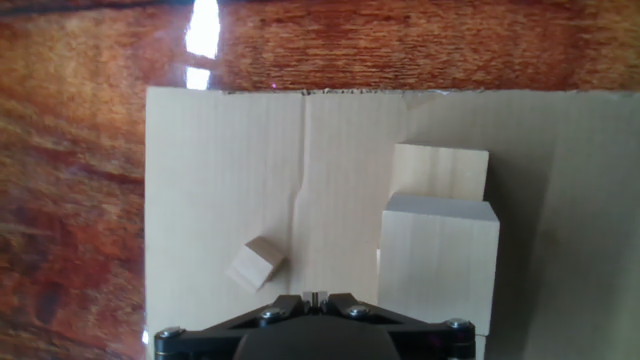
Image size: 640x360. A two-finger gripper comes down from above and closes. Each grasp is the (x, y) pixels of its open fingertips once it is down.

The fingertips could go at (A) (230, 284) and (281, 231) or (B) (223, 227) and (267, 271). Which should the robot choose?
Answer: A

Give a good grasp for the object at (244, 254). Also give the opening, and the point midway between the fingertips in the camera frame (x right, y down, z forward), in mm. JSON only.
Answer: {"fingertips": [[236, 243], [285, 282]], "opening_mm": 54, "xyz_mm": [-53, 74, 384]}

